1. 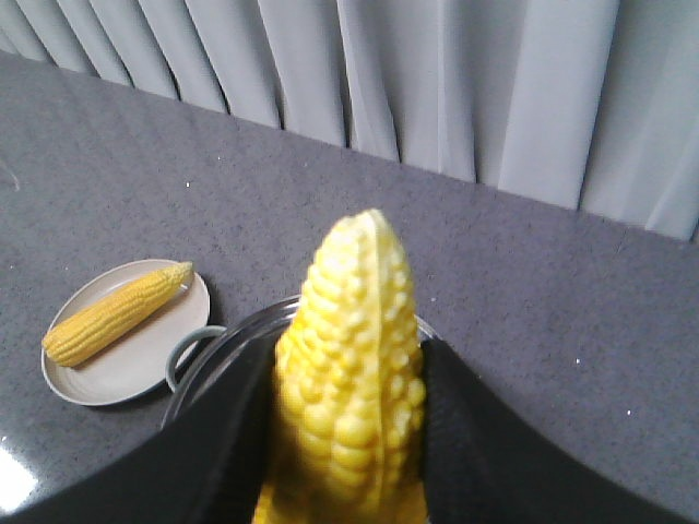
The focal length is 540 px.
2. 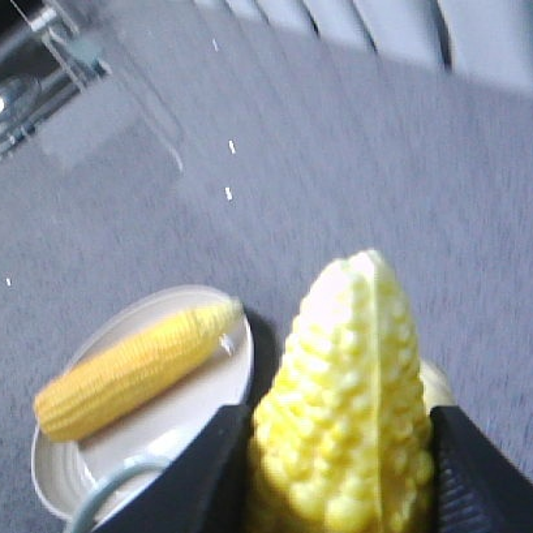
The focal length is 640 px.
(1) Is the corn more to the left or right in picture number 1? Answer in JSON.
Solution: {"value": "left"}
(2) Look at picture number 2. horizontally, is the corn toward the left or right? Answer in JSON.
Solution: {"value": "left"}
